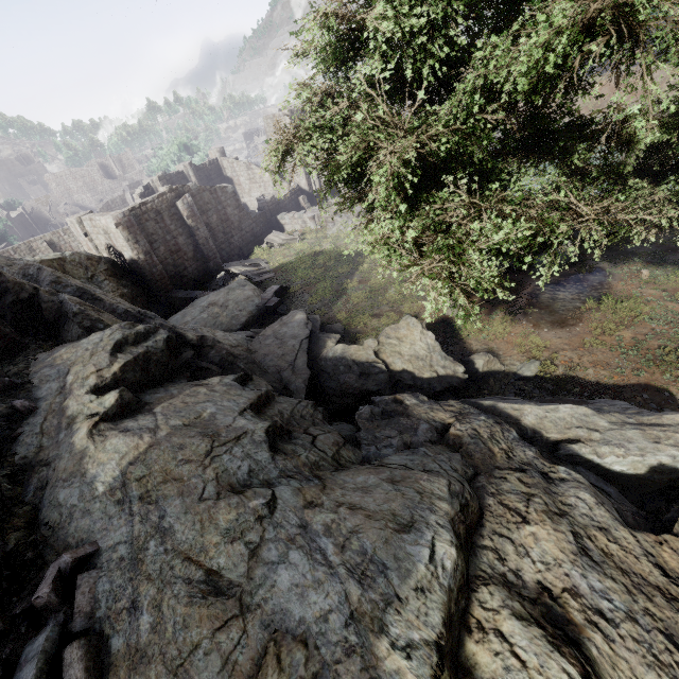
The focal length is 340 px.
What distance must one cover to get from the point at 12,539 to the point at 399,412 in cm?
667

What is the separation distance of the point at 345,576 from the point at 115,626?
2490mm

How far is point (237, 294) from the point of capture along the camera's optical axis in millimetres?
20984

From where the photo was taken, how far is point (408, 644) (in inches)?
117

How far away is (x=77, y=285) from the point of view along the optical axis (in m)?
13.7

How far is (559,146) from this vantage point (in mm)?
8422

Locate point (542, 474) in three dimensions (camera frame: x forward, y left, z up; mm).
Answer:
(5684, -3401, -2265)

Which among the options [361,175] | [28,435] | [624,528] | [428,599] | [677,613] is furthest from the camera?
[361,175]

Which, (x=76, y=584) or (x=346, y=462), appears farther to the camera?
(x=346, y=462)

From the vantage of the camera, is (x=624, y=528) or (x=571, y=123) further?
(x=571, y=123)

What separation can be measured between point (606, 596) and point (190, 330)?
12102mm

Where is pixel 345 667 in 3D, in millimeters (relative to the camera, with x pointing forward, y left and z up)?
(2928, -50, -2832)

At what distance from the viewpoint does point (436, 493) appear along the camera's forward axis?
14.4 feet

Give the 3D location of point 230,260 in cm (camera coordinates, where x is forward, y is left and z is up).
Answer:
(3064, 981, 713)

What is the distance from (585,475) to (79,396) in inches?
398

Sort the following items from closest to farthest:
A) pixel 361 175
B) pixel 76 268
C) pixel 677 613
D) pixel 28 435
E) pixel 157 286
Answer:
1. pixel 677 613
2. pixel 28 435
3. pixel 361 175
4. pixel 76 268
5. pixel 157 286

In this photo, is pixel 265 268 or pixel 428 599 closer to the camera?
pixel 428 599

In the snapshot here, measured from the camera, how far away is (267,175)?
3738cm

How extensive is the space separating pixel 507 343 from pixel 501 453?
8084 millimetres

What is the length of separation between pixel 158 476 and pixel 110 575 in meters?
1.24

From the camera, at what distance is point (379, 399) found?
827cm

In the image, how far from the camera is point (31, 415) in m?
6.91

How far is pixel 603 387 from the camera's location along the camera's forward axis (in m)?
10.3
